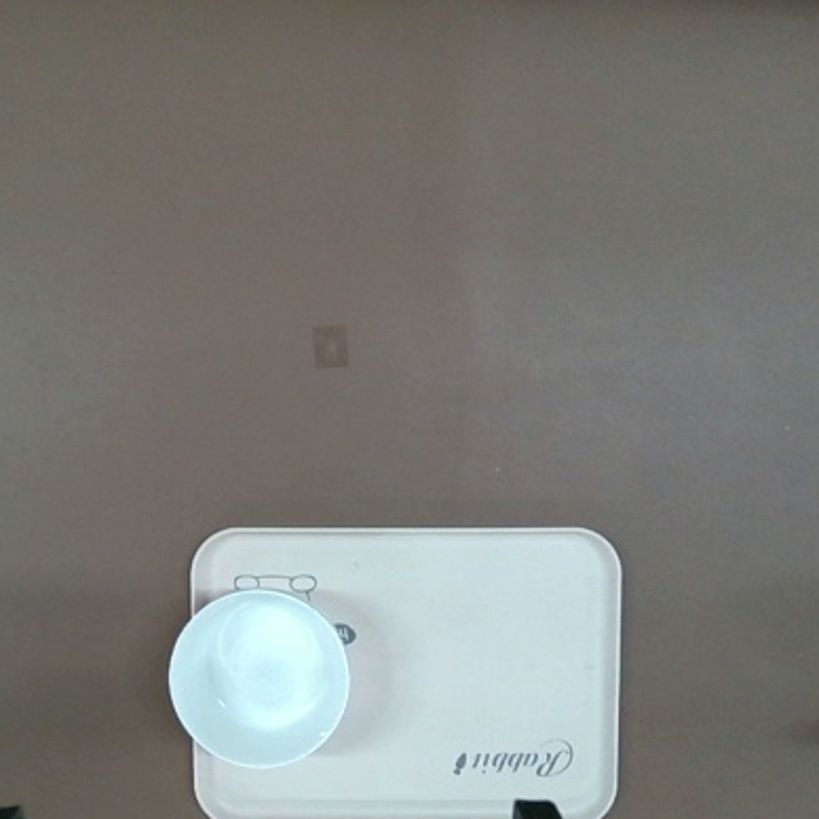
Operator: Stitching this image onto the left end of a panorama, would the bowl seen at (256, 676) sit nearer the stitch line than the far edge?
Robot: No
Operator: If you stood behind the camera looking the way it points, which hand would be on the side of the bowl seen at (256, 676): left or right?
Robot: Left
